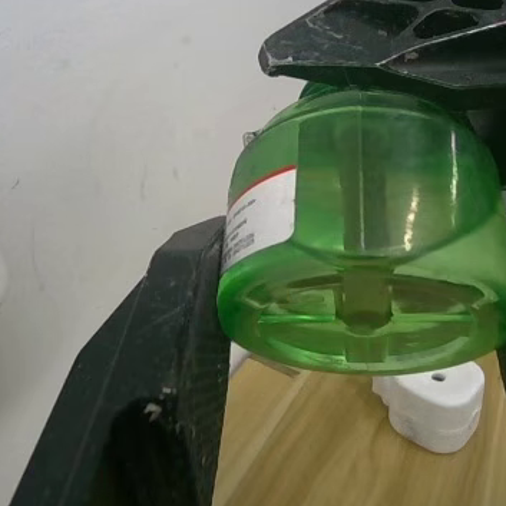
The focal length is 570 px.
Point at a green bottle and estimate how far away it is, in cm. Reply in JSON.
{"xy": [369, 255], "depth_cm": 6.7}
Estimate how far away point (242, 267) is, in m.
0.073
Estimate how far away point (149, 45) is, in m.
0.328
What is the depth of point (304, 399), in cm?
42.3
